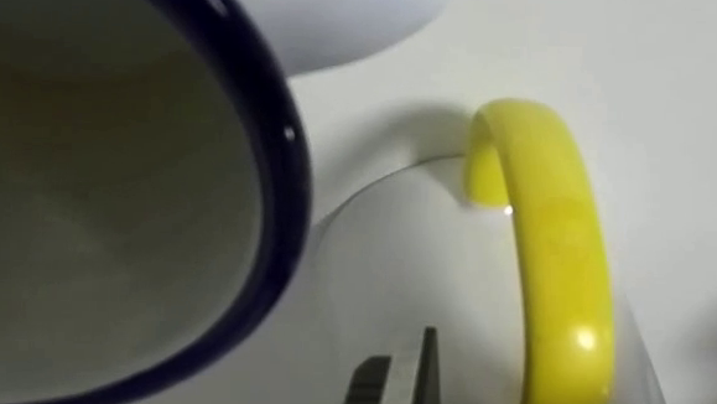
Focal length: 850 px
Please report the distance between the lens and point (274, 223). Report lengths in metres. Roughly 0.106m.
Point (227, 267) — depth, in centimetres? Roughly 12.0cm.
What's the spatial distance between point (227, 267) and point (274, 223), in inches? Roughly 0.7in.
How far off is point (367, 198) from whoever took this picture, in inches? Roughly 8.3in.
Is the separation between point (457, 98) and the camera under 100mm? No.
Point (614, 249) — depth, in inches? Roughly 9.1in.
